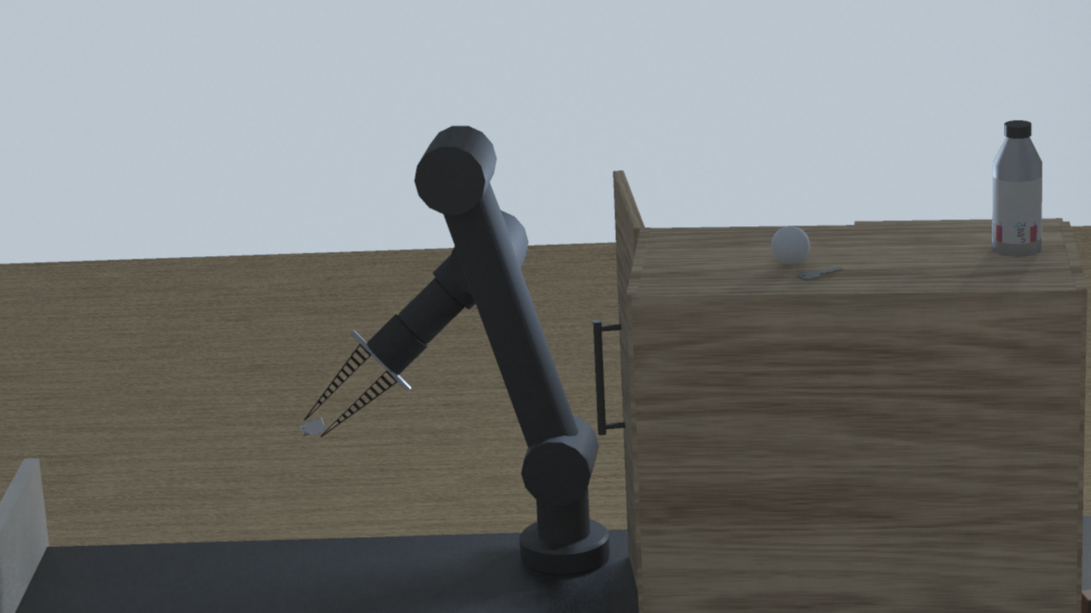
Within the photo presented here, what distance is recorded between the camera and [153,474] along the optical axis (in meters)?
6.350

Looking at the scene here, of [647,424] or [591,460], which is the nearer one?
[647,424]

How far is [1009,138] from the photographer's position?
3019 millimetres

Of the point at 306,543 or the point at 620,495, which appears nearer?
the point at 306,543

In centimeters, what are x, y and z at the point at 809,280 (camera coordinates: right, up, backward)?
(28.8, 2.8, -300.1)

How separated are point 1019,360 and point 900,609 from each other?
1.058 feet

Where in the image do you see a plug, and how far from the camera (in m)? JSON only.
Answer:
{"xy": [313, 427], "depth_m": 3.594}

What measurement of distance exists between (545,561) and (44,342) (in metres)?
3.916

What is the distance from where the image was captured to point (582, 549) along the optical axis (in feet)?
11.661

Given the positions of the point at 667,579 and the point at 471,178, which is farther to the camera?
the point at 471,178

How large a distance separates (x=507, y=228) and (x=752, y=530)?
65.5cm

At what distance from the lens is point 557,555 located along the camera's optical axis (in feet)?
11.646

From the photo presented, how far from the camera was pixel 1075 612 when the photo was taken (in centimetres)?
305.6

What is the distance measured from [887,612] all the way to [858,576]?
0.178ft

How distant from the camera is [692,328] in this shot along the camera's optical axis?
2.988 metres

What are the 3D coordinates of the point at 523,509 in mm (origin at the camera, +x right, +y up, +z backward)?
(-48, -447, -6060)

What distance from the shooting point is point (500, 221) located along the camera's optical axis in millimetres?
3461

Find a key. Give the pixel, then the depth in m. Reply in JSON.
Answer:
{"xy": [816, 274], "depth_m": 3.011}

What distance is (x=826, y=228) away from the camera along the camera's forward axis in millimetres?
3172
